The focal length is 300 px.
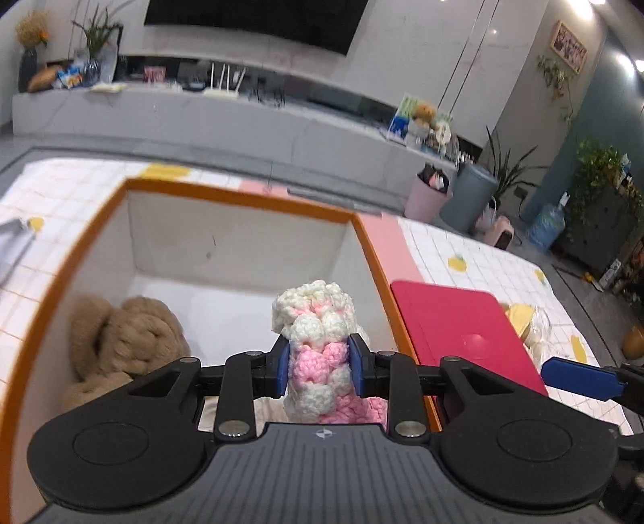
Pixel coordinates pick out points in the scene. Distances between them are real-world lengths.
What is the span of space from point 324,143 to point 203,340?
58.83 inches

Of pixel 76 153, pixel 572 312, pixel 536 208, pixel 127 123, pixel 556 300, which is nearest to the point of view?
pixel 556 300

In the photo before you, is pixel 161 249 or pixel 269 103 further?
pixel 269 103

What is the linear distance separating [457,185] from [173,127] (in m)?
1.675

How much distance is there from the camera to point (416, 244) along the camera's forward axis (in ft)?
1.647

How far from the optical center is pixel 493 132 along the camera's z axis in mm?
1751

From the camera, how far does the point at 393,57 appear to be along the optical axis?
1420 millimetres

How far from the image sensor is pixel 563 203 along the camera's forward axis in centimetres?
197.5

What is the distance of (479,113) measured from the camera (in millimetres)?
1666

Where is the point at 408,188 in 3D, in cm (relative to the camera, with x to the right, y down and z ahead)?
(52.9, -50.2, 174.1)

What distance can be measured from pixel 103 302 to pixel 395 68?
1.894 meters

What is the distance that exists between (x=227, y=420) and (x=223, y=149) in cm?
167.6

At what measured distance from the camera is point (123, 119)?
4.141 feet

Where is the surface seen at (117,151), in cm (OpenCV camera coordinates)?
(-108.9, -63.5, 123.8)

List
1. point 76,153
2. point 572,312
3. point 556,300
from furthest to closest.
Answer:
point 572,312, point 76,153, point 556,300

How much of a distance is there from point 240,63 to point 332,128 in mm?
688

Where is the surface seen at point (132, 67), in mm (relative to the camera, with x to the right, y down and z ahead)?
(-1183, -1265, 1265)

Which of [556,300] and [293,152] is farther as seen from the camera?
[293,152]

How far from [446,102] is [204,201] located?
1.952 meters

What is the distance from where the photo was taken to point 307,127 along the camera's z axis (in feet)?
4.809

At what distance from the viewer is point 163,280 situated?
28.2 cm

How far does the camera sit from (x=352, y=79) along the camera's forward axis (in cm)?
151.6

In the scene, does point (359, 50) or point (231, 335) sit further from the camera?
point (359, 50)
